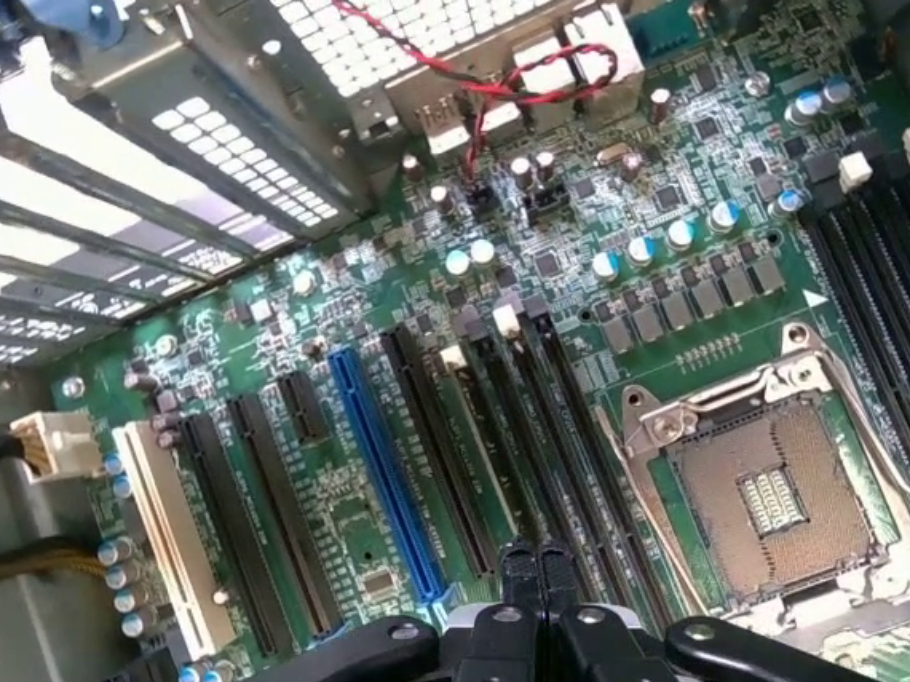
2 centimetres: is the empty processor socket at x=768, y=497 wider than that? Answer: Yes
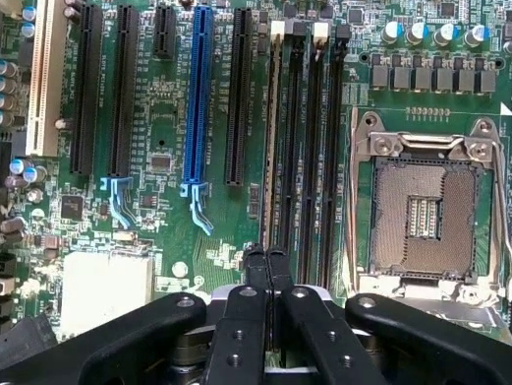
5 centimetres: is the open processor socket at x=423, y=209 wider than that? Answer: Yes
